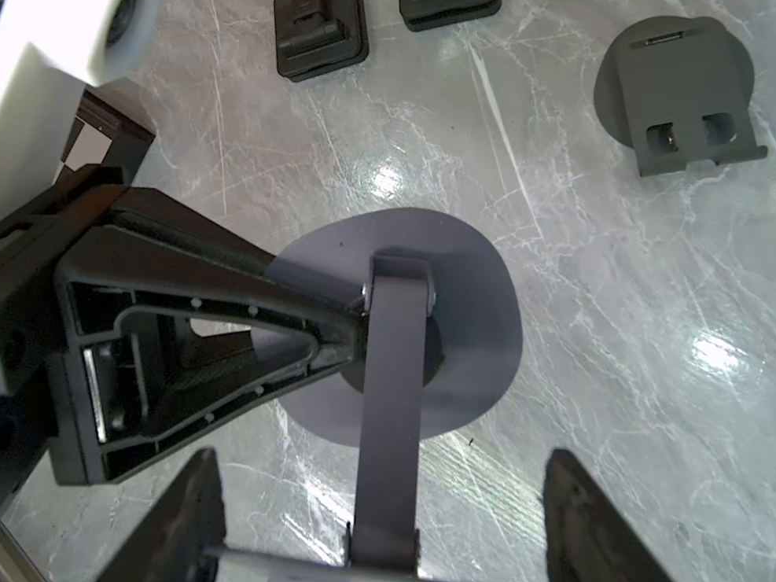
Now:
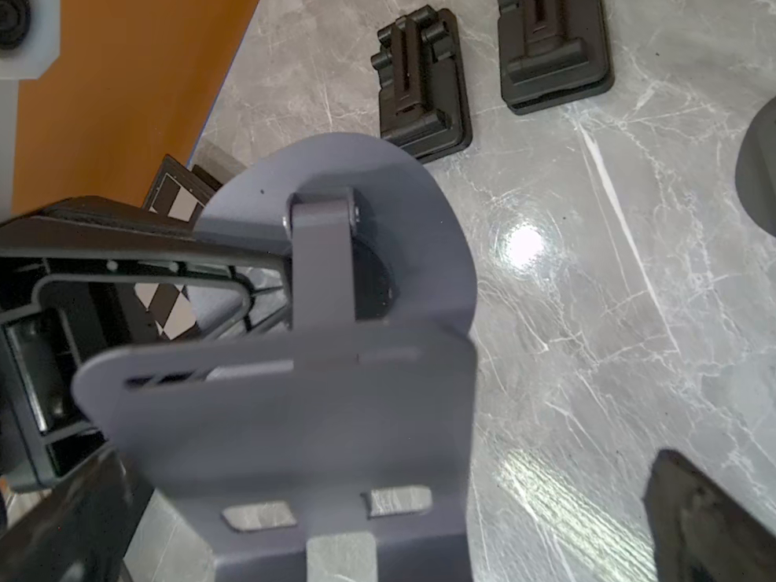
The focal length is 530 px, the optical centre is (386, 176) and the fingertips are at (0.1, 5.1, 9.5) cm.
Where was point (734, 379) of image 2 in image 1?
[583, 257]
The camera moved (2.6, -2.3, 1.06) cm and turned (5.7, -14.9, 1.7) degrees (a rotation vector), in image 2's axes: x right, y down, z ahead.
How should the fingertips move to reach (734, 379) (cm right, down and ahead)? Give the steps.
In image 1: (583, 257)
Lens distortion: small, but non-square pixels can throw off triangulation
Estimated depth ≈ 26.2 cm
Right of the camera ≈ 17.3 cm
Down from the camera ≈ 9.4 cm
From the fingertips = (right, down, depth) - fingertips = (17.3, 9.4, 26.2) - (0.1, 5.1, 9.5) = (17.2, 4.3, 16.7) cm
Would closing now pinch that exact spot? no
